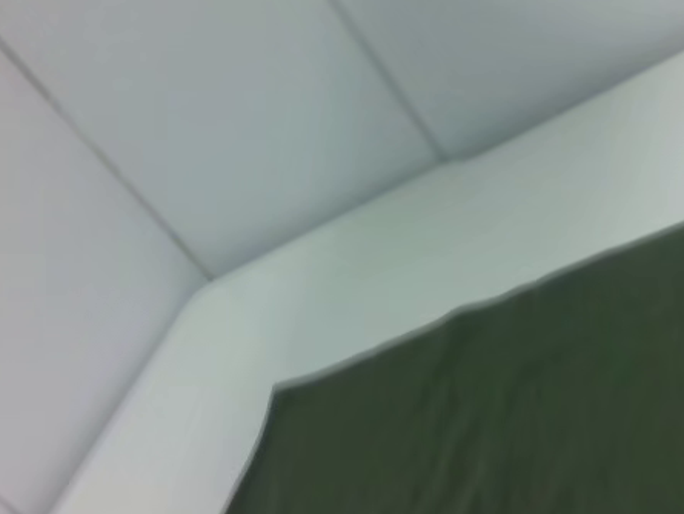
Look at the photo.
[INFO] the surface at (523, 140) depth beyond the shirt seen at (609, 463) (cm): 39
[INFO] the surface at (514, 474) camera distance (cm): 52
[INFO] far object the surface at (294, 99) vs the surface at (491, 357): surface at (294, 99)
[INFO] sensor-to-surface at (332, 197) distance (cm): 104
